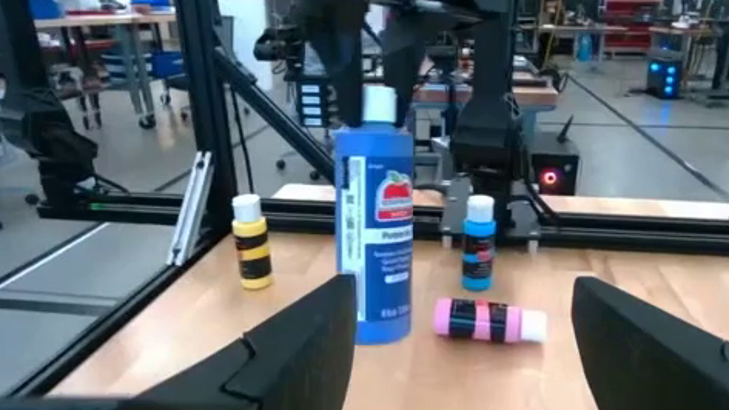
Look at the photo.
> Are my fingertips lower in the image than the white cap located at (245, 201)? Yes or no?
yes
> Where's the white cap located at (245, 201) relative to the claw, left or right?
left
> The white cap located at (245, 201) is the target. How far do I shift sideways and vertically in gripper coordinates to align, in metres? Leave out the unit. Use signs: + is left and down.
[0.193, 0.114]
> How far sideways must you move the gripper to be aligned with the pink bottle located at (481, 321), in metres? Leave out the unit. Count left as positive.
-0.041
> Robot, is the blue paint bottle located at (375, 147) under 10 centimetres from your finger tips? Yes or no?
no
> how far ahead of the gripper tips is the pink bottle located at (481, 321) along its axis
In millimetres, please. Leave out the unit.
286
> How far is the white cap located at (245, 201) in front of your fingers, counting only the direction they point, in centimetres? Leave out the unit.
38.8
